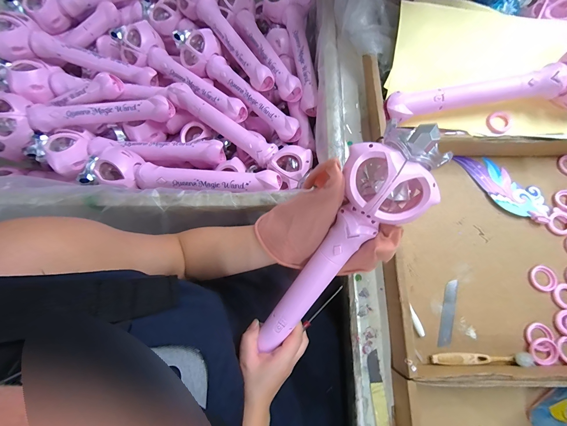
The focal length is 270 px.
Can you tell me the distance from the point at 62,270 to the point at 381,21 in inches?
23.85

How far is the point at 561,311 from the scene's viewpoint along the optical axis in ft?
1.301

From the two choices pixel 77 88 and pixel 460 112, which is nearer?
pixel 460 112

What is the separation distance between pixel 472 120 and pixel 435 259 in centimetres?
25.1

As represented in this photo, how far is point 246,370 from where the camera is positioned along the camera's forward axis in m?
0.344

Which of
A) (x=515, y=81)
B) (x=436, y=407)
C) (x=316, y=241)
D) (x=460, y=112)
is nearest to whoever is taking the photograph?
(x=316, y=241)

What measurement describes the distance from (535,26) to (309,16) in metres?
0.425

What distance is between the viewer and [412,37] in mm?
464

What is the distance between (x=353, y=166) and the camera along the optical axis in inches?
10.93

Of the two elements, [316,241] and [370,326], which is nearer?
[316,241]

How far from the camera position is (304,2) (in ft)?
1.975

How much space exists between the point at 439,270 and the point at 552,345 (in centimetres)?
17.4

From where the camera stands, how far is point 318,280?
33.2 centimetres

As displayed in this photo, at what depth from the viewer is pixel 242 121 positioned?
59.3cm

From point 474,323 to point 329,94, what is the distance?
0.437 m

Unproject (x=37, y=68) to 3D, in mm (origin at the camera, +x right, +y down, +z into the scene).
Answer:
(-501, -294, 543)

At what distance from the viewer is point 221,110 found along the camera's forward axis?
1.859 feet

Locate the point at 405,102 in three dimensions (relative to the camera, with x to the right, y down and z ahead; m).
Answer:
(0.199, -0.180, 0.436)

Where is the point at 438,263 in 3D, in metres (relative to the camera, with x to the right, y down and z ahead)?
(0.245, 0.080, 0.421)

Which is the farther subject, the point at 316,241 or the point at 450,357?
the point at 450,357

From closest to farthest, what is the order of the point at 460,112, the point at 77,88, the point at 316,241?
the point at 316,241, the point at 460,112, the point at 77,88

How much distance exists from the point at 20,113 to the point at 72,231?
0.471 m

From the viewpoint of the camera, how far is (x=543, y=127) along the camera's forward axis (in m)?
0.441
